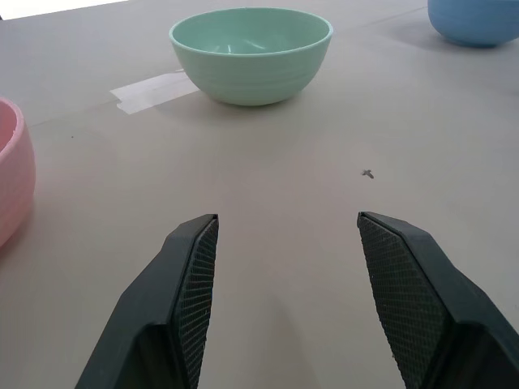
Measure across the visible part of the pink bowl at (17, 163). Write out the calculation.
Physical size ≈ 6.5 cm
Endpoints: (17, 108), (17, 228)
Apparent size = 228 - 108 = 120 px
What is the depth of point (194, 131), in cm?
26.3
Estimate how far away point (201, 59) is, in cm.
24.1
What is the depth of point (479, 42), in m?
0.379
